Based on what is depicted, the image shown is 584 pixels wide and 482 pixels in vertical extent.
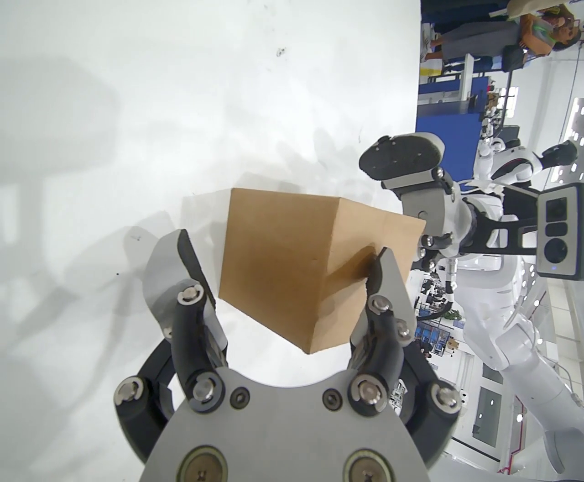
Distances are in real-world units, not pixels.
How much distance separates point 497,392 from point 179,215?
816.9cm

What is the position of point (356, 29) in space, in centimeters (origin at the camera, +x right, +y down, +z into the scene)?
(7.7, -23.3, 21.9)

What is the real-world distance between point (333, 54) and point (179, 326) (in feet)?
0.854

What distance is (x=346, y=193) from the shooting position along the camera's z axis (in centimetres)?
28.3

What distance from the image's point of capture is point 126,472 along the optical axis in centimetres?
13.1

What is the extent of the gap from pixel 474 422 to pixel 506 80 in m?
7.441

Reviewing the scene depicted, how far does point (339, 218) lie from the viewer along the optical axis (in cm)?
10.3

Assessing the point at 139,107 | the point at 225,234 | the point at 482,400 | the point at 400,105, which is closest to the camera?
the point at 139,107

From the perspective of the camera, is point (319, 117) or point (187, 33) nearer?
point (187, 33)

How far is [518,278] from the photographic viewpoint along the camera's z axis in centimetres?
28.2

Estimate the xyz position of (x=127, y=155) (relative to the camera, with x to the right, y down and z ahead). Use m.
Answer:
(-0.074, -0.043, 0.100)

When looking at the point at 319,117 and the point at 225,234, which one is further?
the point at 319,117

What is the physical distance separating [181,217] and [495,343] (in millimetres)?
481

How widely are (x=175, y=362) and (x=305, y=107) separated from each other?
0.672 feet

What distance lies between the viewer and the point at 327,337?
12.2cm

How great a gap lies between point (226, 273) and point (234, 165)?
0.075 meters

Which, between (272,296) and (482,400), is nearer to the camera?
(272,296)

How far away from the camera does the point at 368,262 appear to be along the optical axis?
0.125 m

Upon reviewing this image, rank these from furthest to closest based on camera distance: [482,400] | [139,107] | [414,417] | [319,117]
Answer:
1. [482,400]
2. [319,117]
3. [139,107]
4. [414,417]

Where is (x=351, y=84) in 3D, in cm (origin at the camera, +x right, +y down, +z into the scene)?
(7.5, -18.0, 23.5)

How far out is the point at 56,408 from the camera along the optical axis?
9.6 centimetres

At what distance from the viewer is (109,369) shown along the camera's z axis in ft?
0.371

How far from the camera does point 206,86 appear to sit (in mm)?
120
